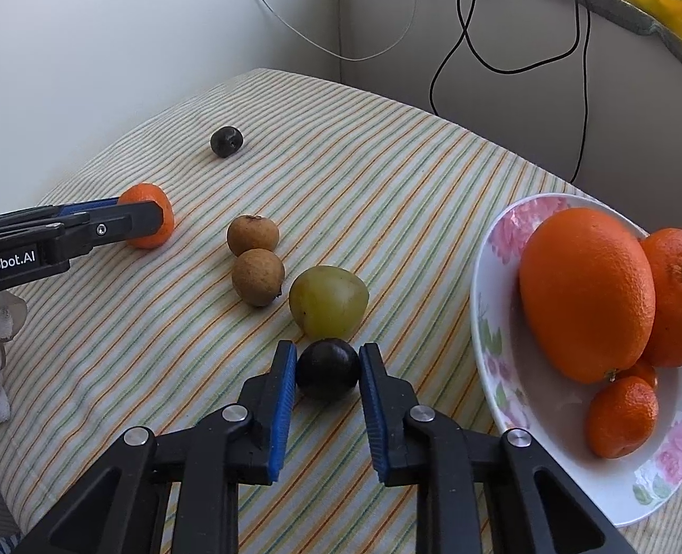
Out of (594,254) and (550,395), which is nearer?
(594,254)

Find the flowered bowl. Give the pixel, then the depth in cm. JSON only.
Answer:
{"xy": [495, 275], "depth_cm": 12.9}

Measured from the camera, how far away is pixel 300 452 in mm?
111

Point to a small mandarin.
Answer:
(624, 417)

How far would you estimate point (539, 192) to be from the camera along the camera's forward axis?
0.201 meters

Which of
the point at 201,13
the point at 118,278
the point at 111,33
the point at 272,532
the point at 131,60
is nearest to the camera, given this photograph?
the point at 272,532

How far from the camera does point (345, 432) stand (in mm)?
116

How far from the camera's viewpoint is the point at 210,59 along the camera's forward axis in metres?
0.301

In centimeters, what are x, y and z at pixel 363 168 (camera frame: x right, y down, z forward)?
(1.6, -7.3, 20.9)

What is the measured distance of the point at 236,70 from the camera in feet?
1.116

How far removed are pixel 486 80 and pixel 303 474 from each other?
481 mm

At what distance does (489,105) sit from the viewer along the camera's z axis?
38.3 cm

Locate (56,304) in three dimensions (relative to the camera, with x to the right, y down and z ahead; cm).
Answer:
(-17.8, 1.9, 14.5)

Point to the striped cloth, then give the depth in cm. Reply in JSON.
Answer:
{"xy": [426, 159], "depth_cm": 21.4}

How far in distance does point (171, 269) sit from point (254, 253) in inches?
2.25

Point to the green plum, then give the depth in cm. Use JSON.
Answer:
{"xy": [329, 301], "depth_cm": 12.6}

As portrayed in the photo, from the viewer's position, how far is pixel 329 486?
0.103 m

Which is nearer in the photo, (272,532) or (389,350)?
(272,532)

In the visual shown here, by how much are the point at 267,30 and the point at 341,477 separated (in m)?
0.477

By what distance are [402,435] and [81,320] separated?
6.96 inches

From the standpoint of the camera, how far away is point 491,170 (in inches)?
8.35

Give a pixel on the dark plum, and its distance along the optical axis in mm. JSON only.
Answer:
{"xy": [327, 369], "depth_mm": 110}
